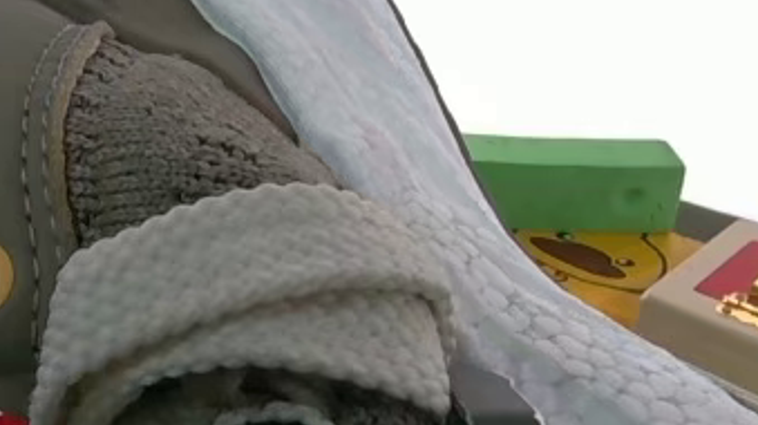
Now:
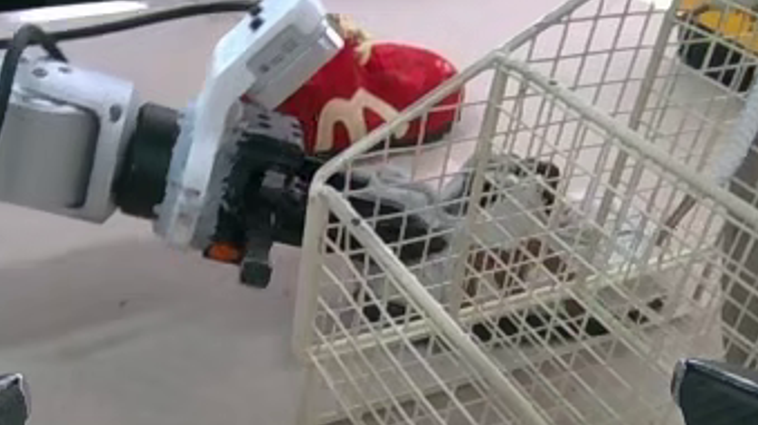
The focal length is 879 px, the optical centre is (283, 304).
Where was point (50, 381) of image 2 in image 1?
out of view
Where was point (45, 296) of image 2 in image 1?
out of view
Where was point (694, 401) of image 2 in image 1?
on the gripper
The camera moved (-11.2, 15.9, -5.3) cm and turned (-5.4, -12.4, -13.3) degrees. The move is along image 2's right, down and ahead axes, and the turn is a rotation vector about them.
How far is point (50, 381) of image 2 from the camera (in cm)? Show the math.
In image 1: out of view, so can't triangulate
Depth ≈ 34.5 cm
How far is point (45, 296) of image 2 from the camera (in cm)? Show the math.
In image 1: out of view, so can't triangulate
Depth ≈ 38.5 cm
